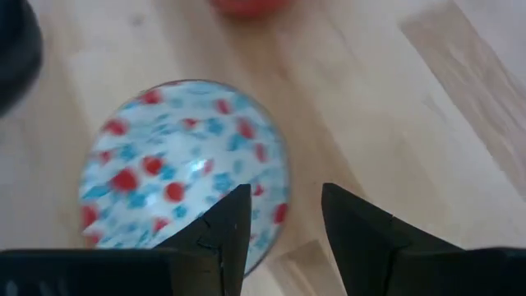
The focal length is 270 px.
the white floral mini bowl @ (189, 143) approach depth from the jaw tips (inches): 3
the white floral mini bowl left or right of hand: left
